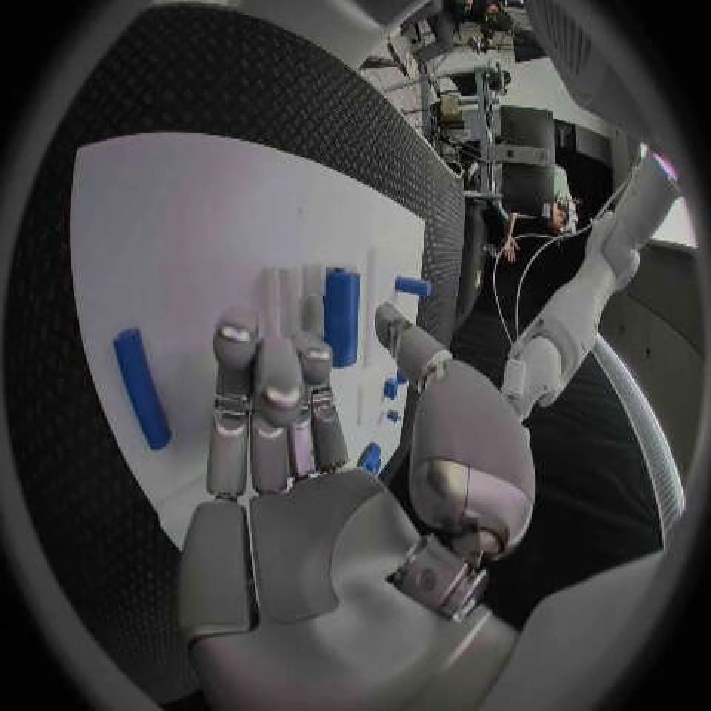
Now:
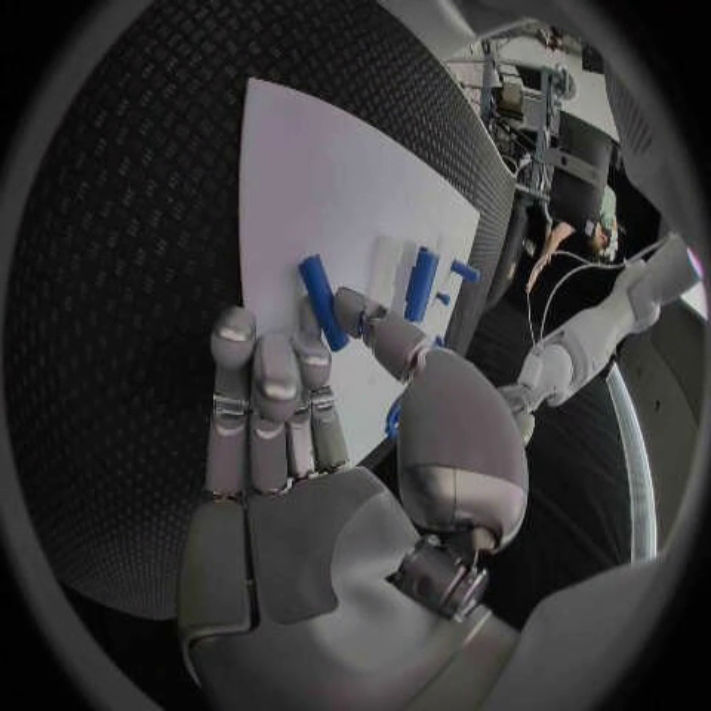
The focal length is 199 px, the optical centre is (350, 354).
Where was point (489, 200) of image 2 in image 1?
[435, 206]
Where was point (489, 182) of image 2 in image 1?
[431, 187]
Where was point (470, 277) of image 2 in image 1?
[423, 293]
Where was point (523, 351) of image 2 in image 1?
[502, 357]
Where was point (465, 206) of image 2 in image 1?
[407, 216]
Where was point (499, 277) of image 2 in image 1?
[466, 287]
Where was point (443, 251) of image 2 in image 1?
[380, 268]
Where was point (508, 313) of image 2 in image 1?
[483, 320]
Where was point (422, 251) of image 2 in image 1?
[337, 272]
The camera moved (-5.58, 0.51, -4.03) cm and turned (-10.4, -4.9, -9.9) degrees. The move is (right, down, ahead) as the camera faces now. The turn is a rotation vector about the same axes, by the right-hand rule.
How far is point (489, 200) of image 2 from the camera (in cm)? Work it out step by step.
Match in image 1: (435, 206)
Lens distortion: too large to triangulate
Depth by eye ≈ 30.4 cm
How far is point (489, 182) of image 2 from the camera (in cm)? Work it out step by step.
Match in image 1: (431, 187)
Lens distortion: too large to triangulate
Depth by eye ≈ 27.3 cm
